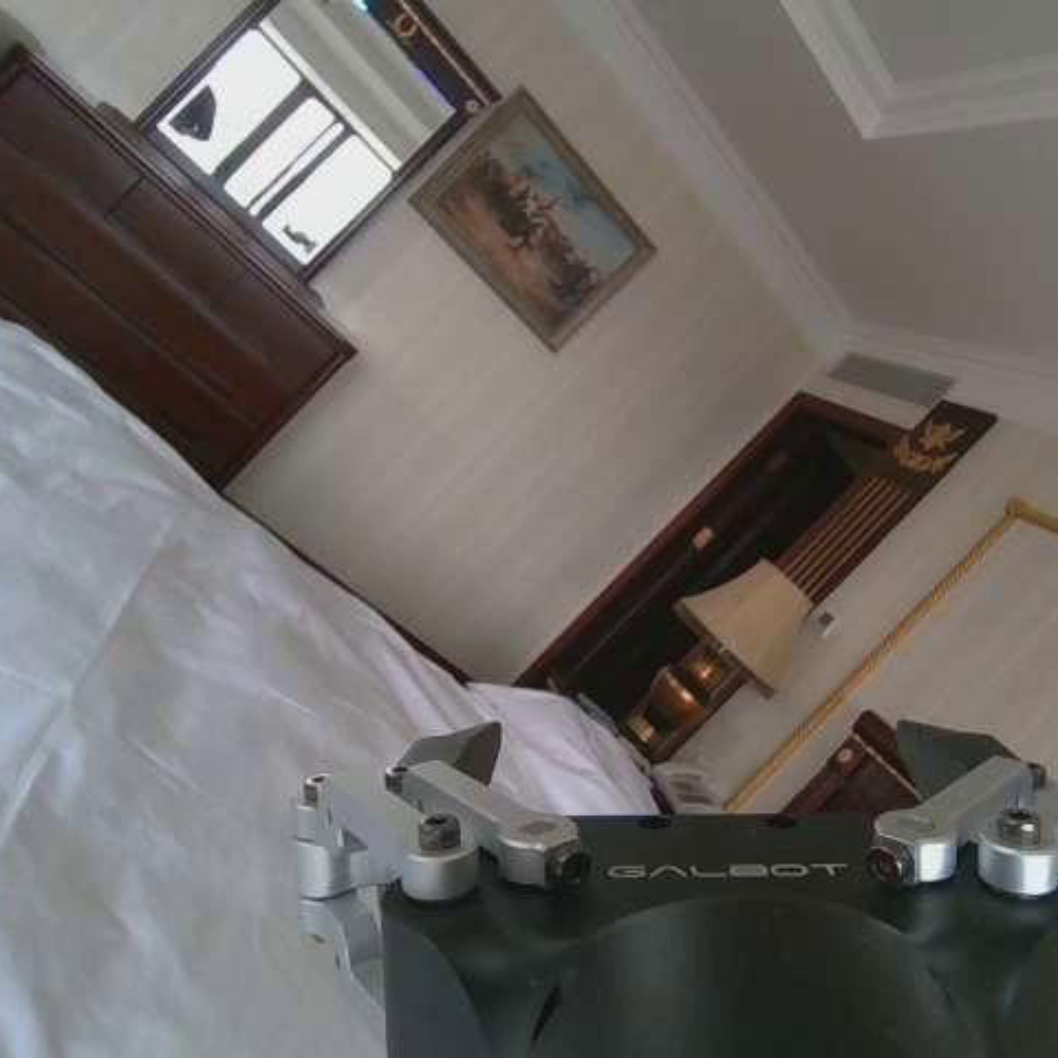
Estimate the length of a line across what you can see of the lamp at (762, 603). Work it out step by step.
True size ~ 31.0 cm
Edge pixels: (723, 650), (785, 578)
Apparent size = sqrt((785 - 723)**2 + (650 - 578)**2) = 95 px
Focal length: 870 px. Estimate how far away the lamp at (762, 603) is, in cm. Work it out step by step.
Distance = focal length * true size / apparent size = 870 * 31.0 / 95 = 283.9 cm
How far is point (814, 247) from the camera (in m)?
3.704
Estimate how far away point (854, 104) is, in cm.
267.1
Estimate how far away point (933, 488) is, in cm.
303.3
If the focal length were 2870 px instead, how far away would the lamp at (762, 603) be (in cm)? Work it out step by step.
Distance = focal length * true size / apparent size = 2870 * 31.0 / 95 = 936.5 cm
